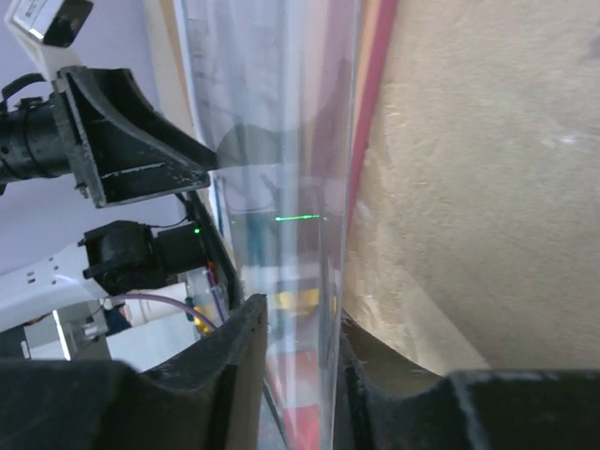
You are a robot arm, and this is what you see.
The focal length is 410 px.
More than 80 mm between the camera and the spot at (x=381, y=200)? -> Yep
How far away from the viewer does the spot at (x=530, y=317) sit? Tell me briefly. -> 108 mm, roughly.
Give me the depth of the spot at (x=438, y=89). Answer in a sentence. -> It's roughly 117 mm from the lens.
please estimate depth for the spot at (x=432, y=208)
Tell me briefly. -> Depth: 132 mm.
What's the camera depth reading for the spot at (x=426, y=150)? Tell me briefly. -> Depth: 128 mm.
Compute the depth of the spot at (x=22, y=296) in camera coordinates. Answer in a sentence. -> I'd estimate 460 mm.
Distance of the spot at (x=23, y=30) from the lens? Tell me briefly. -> 283 mm or so.
